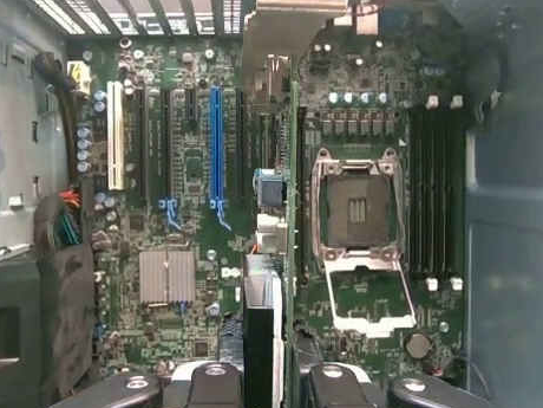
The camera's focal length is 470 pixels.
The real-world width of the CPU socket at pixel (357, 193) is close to 77 mm.
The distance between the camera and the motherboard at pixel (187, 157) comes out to 384 mm.
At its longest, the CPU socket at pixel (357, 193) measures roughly 140 mm.
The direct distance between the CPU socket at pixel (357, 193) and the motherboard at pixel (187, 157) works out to 143 mm.
